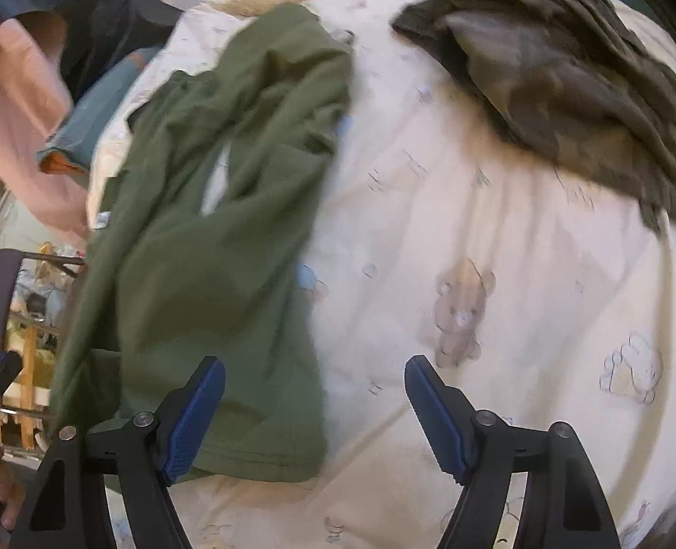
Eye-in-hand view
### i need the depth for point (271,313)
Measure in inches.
8.5 in.

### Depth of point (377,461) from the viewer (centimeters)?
16.2 cm.

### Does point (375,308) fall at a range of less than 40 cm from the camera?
Yes.

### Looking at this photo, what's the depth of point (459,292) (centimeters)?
19.3 cm.

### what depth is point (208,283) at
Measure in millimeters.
195 mm.

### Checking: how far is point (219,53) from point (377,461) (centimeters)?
86.6 cm.

